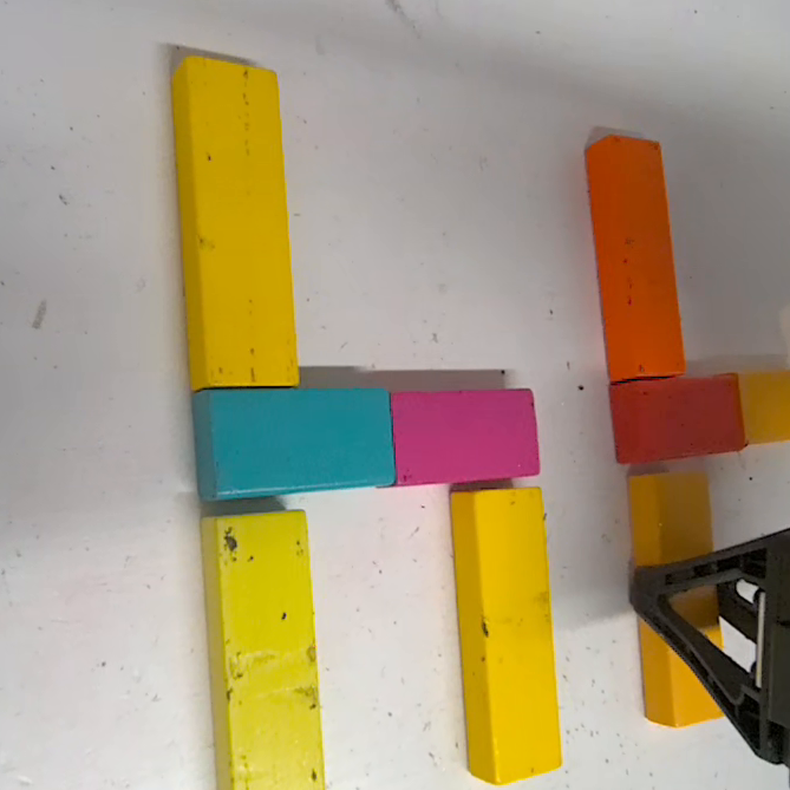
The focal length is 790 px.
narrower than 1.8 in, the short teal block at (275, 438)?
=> yep
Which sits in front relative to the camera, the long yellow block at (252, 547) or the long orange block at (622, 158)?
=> the long yellow block
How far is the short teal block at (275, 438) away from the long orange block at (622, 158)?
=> 18.4 cm
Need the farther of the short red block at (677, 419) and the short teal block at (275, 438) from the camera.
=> the short red block
